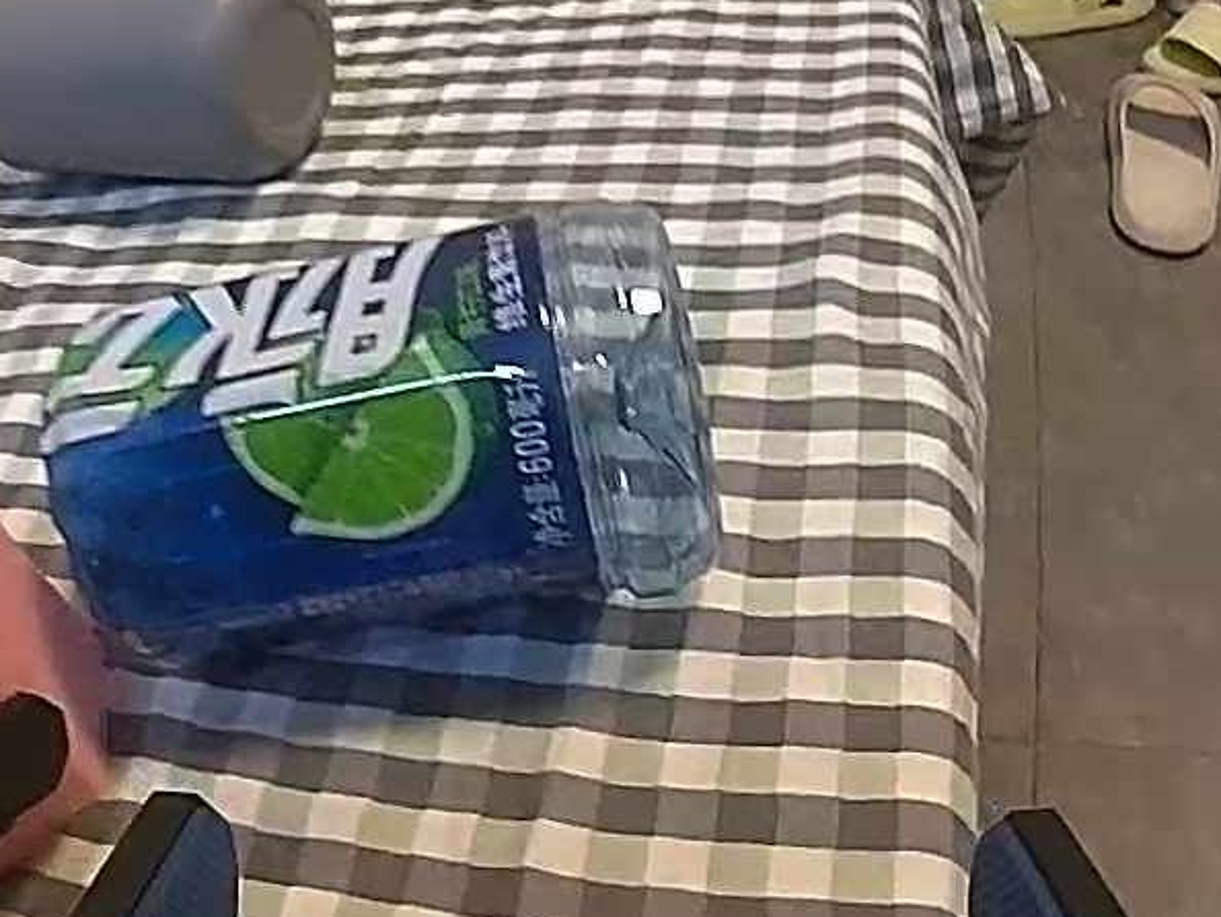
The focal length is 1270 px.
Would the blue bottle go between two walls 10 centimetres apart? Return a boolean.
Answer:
True
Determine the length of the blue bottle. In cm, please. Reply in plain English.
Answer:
Somewhere around 10.9 centimetres.
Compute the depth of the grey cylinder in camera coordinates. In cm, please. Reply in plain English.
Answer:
About 33.1 centimetres.
